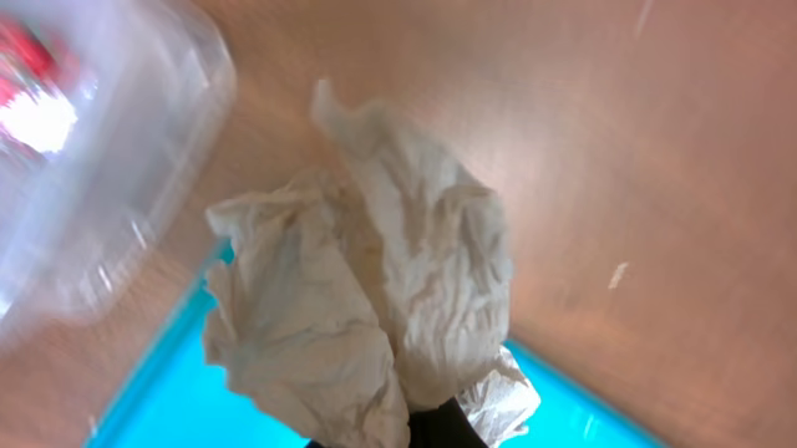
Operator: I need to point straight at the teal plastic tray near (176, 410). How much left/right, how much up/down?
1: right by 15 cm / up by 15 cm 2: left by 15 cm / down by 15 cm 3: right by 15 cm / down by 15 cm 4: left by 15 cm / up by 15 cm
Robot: 2
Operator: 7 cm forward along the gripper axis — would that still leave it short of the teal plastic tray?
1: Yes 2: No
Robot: 1
